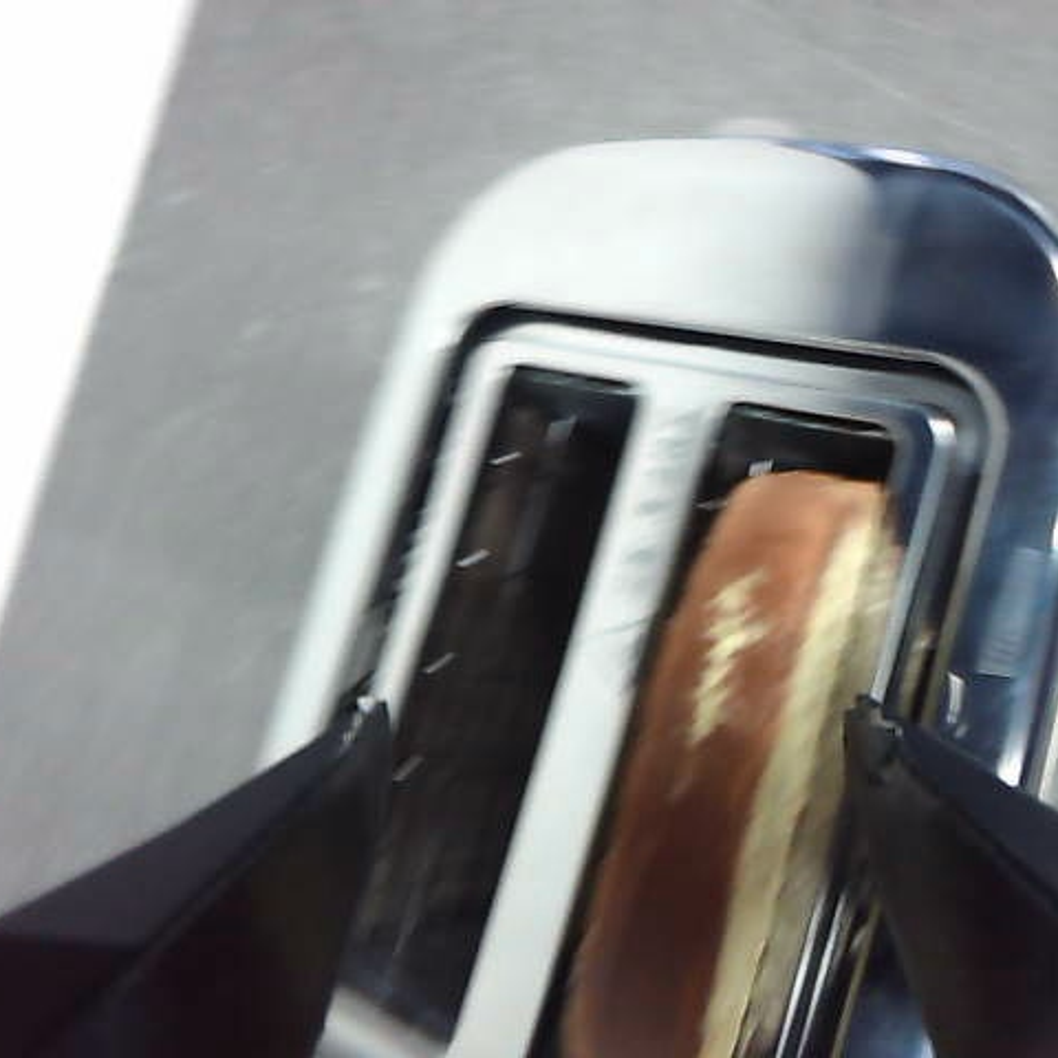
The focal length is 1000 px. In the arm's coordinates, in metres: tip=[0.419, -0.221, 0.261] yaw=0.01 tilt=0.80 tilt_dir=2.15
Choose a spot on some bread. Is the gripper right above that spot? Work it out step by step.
Bread: pixel (759, 706)
Spot straight below the gripper: (708, 746)
Offset right in the image ≈ 0.008 m
Offset up in the image ≈ 0.006 m
Image right, in the arm's axes = (cos(yaw), sin(yaw)) = (cos(0.01), sin(0.01)) = (1.000, 0.010)
Image up, in the arm's axes = (-sin(yaw), cos(yaw)) = (-0.010, 1.000)
Move = offset right * image right + offset up * image up = 0.008 * (1.000, 0.010) + 0.006 * (-0.010, 1.000) = (0.008, 0.006) m
New position = tip + move = (0.419, -0.221) + (0.008, 0.006) = (0.427, -0.215) m
Distance to move = sqrt(0.008^2 + 0.006^2) = 0.010 m
Lined up (within 0.02 m)? 0.010 < 0.02, so yes
